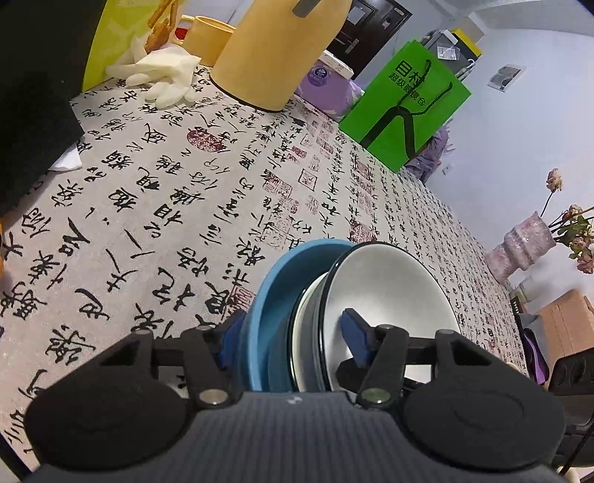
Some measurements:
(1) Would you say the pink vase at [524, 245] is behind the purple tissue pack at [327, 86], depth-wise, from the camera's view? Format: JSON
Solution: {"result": true}
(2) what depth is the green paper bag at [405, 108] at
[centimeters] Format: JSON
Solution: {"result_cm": 51.1}
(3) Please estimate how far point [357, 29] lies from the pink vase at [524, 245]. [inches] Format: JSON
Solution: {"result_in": 182.3}
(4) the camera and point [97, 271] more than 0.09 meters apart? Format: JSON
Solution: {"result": true}
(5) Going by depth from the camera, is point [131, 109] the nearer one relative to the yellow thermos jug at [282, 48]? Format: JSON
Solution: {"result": true}
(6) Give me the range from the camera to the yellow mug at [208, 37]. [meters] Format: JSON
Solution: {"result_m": 0.360}
